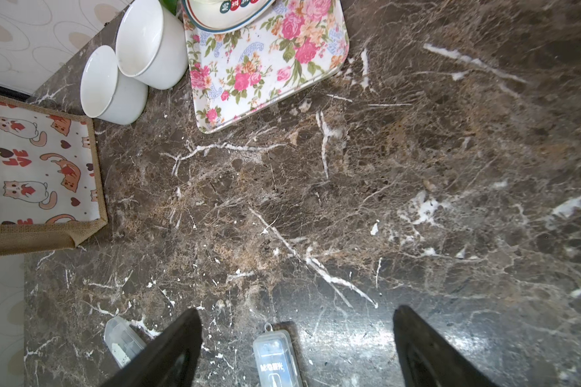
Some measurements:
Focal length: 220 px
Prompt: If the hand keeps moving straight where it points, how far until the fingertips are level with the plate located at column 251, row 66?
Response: 10.1 inches

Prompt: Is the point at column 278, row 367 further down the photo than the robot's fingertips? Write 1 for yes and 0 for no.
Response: 1

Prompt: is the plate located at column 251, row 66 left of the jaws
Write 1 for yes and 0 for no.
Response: 1

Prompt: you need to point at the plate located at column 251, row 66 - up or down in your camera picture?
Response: up

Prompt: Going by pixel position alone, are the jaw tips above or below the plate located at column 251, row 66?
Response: below

